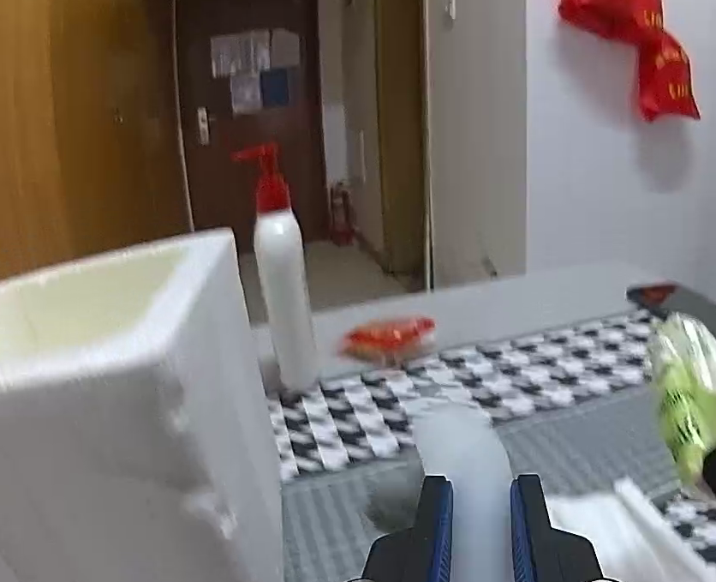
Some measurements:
(1) Looking at this photo, what's the depth of the white foam box at <74, 445>?
A: 15 centimeters
B: 26 centimeters
Solution: A
(2) Find the real distance, not the image one, between the white foam box at <74, 445> and the soft whitish roll at <468, 488>.
A: 12 centimeters
B: 7 centimeters
Solution: A
(3) Given the pack at <707, 393> and the soft whitish roll at <468, 488>, return the one closer to the camera.
A: the soft whitish roll
B: the pack
Solution: A
(4) Point <32, 417> is how far from the camera?
A: 69 centimeters
B: 31 centimeters
C: 14 centimeters
D: 7 centimeters
Solution: C
(5) Would point <394, 76> be more than 100 centimeters from the camera in this shot?
A: No
B: Yes
Solution: B
(6) How far is point <462, 58> away from the pack at <707, 393>?
A: 290 centimeters
B: 177 centimeters
Solution: B
(7) I need to know if point <707, 93> is closer than 80 centimeters to the camera.
A: No
B: Yes
Solution: A
(8) How far does point <673, 368> lie from the point of view of this shot?
A: 17 centimeters
B: 30 centimeters
Solution: A
